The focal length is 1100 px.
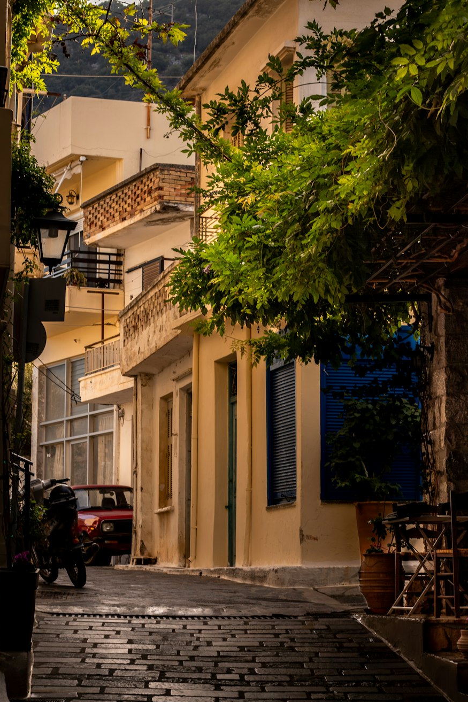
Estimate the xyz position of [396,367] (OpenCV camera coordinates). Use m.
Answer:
(1.92, 0.20, 13.10)

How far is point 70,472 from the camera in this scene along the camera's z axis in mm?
34137

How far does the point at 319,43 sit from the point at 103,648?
553 cm

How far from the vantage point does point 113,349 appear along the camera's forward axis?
98.3ft

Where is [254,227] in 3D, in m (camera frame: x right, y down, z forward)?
(0.18, -1.07, 9.54)

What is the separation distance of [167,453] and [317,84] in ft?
31.0

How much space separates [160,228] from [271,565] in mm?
15592

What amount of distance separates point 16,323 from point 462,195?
461cm

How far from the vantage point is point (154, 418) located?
23321 millimetres

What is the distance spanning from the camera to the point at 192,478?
62.7 ft

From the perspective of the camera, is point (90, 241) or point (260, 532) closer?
point (260, 532)

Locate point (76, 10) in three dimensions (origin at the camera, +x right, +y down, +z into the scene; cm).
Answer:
(-151, -325, 1051)

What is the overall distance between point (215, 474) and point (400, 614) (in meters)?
8.54

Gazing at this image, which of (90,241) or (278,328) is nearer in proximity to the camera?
(278,328)

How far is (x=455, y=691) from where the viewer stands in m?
7.67

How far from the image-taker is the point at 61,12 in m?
11.0

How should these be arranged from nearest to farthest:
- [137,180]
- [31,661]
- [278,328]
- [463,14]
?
[463,14] < [31,661] < [278,328] < [137,180]

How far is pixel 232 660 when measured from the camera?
8643mm

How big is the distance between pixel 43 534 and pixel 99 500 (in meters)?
17.0

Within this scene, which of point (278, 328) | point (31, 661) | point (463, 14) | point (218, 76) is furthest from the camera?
point (218, 76)

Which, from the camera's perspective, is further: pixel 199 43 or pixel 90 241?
pixel 199 43

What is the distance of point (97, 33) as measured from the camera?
9.48 metres

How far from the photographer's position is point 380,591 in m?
10.4
